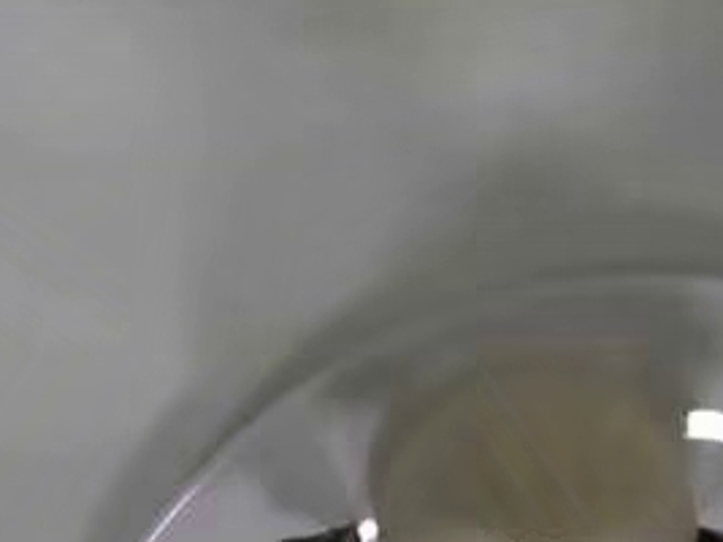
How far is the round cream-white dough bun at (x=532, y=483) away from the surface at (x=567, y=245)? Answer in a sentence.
The actual distance between the round cream-white dough bun at (x=532, y=483) and the surface at (x=567, y=245) is close to 67mm.

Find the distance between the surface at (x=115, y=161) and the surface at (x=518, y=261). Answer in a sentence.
In the real scene, the surface at (x=115, y=161) and the surface at (x=518, y=261) are separated by 117mm, point to point.

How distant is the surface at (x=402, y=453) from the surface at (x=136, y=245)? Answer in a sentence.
The real-world distance between the surface at (x=136, y=245) and the surface at (x=402, y=453) is approximately 97mm.

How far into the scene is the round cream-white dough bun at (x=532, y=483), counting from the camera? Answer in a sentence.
From the lens, the round cream-white dough bun at (x=532, y=483) is about 232mm away.

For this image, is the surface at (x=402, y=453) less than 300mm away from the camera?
Yes.

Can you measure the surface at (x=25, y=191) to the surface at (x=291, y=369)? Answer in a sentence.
As the crow flies, the surface at (x=25, y=191) to the surface at (x=291, y=369) is 90mm.

